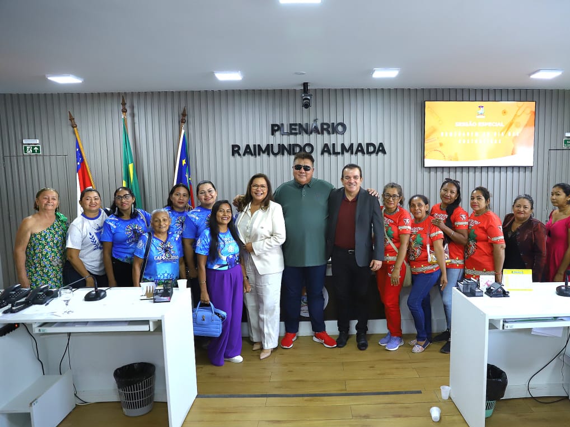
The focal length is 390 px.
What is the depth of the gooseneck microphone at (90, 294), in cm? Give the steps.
Edge pixels: (62, 288), (106, 295)
Actual size parallel to the image plane ≈ 29.0 cm
Size in the image = √((106 − 62)² + (295 − 288)²) = 45 px
Distance from the camera = focal length × actual size / size in the image = 390 × 29.0 / 45 = 251.3 cm
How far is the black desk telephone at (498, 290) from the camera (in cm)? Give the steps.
Edge pixels: (485, 292), (508, 291)
Actual size parallel to the image plane ≈ 15.3 cm
Size in the image = √((508 − 485)² + (292 − 291)²) = 23 px
Distance from the camera = focal length × actual size / size in the image = 390 × 15.3 / 23 = 259.4 cm
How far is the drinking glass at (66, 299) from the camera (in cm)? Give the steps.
Edge pixels: (66, 286), (66, 314)
Actual size parallel to the image plane ≈ 18.5 cm
Size in the image = 314 − 286 = 28 px
Distance from the camera = focal length × actual size / size in the image = 390 × 18.5 / 28 = 257.7 cm
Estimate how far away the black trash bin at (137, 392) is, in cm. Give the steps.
Edge pixels: (134, 362), (134, 416)
Actual size parallel to the image plane ≈ 36.0 cm
Size in the image = 416 − 362 = 54 px
Distance from the camera = focal length × actual size / size in the image = 390 × 36.0 / 54 = 260.0 cm
